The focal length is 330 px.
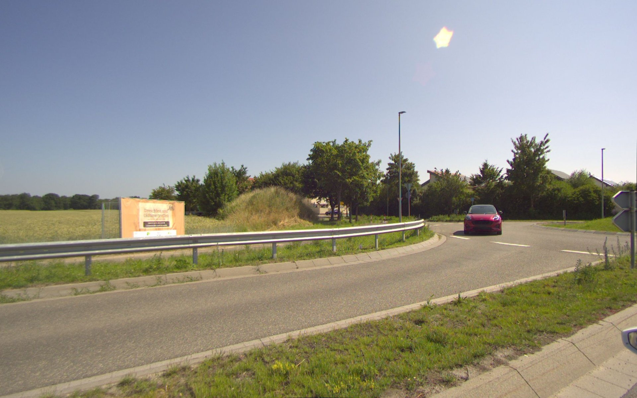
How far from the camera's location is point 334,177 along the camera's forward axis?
31023mm

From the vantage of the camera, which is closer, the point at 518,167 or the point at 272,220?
the point at 272,220

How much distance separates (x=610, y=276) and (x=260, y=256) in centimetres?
716

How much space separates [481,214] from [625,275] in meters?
11.6

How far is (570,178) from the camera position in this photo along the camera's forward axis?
4727cm

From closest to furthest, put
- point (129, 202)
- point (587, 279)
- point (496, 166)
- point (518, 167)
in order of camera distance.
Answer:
point (587, 279) → point (129, 202) → point (518, 167) → point (496, 166)

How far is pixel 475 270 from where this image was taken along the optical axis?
292 inches

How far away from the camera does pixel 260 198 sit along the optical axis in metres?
26.3

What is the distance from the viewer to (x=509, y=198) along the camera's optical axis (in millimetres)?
45532

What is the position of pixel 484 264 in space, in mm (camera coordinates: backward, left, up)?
(-8072, -4052, -1504)

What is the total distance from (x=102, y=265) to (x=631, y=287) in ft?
36.6

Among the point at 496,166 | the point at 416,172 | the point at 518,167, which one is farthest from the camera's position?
the point at 416,172

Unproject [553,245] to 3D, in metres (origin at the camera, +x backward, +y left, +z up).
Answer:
(-11.14, -7.95, -1.45)

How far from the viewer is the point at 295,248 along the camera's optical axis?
11217 millimetres

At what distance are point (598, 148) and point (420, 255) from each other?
40172 mm

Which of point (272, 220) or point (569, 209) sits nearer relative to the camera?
point (272, 220)

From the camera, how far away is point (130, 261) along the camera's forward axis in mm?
8781

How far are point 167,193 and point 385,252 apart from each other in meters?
69.8

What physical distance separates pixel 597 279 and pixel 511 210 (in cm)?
4535

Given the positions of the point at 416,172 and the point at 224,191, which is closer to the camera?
the point at 224,191

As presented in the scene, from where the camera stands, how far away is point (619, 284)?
16.9 ft

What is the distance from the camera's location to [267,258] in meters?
8.43

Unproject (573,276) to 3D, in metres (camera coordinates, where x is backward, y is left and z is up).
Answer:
(-5.68, -4.39, -1.26)
